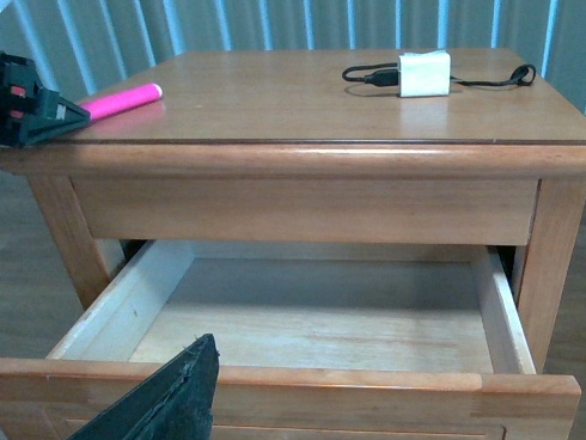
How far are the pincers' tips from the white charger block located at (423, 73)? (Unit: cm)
39cm
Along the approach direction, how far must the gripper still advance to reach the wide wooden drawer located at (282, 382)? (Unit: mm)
126mm
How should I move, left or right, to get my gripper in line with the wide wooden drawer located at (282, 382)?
left
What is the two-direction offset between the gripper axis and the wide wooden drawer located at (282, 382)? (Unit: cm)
left: 6cm / down: 14cm
